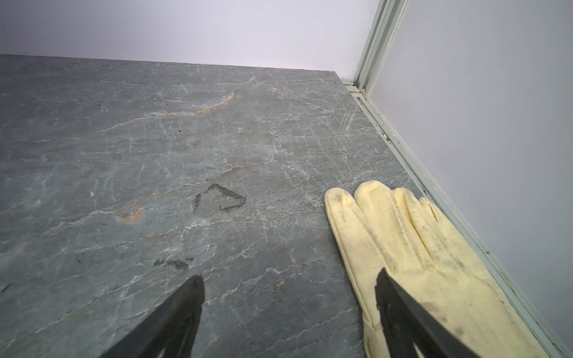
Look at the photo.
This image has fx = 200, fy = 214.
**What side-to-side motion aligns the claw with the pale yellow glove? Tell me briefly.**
Close to 3.9 inches right.

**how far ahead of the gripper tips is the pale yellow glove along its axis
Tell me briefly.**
About 3.2 inches along the axis.

